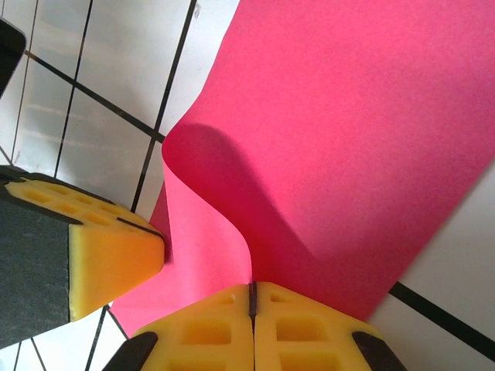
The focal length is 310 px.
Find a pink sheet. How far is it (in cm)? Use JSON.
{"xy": [336, 135], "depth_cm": 8.7}
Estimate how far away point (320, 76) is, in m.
0.091
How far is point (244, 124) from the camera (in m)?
0.108
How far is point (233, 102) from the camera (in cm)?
11.2
